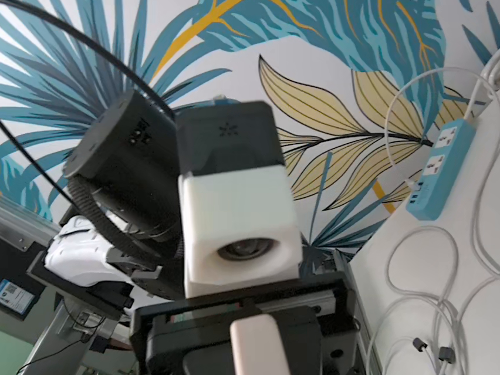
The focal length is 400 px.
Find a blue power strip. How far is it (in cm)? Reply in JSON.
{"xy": [449, 150], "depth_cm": 62.4}
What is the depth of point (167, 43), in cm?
62.9
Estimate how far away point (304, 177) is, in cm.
76.3
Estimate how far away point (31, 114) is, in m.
0.67
